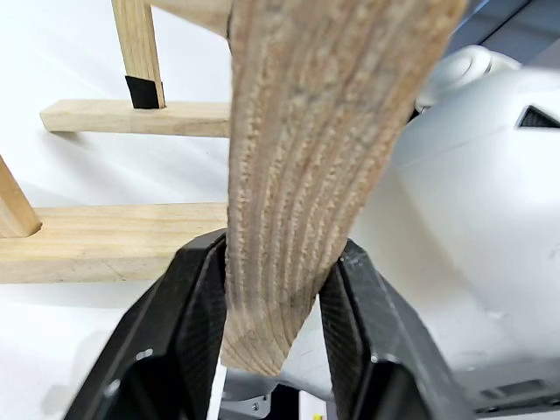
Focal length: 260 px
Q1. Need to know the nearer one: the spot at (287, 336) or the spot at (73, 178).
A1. the spot at (287, 336)

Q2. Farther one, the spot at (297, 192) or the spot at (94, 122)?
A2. the spot at (94, 122)

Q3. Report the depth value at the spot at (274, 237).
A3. around 67 mm

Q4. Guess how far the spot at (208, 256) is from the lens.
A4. around 66 mm

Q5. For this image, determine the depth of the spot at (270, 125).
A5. around 56 mm

